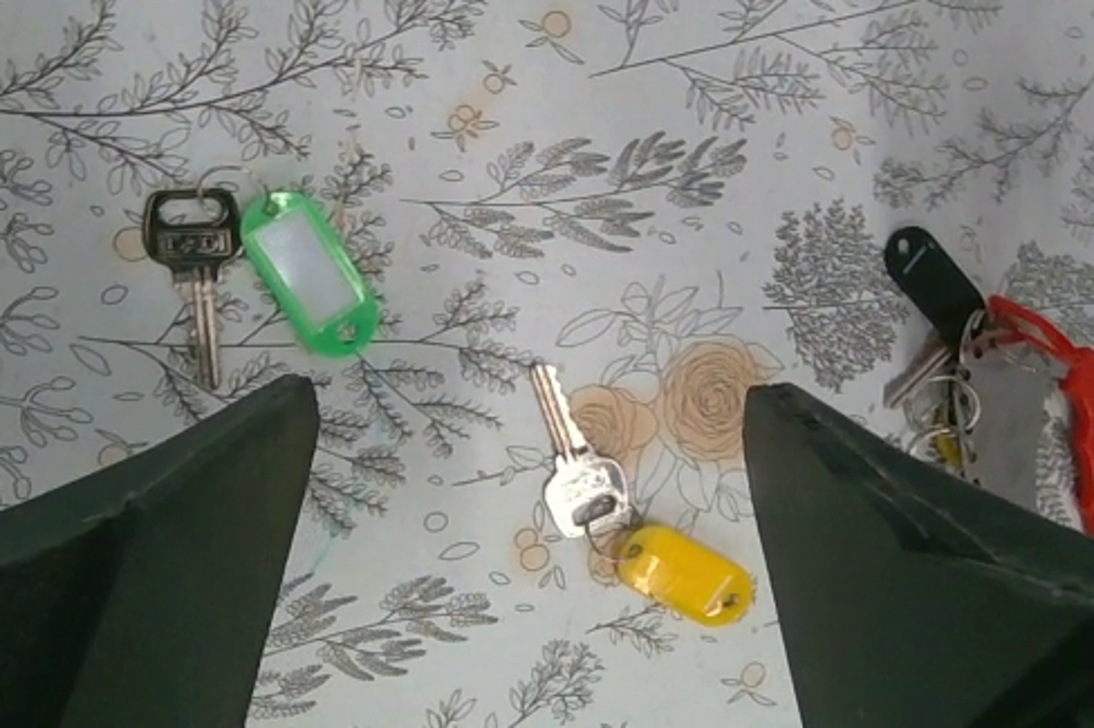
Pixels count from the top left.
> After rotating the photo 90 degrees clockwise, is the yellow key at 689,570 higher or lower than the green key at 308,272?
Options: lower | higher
lower
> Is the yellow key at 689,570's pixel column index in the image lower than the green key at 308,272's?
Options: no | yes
no
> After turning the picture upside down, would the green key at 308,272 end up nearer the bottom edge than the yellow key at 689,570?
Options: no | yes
yes
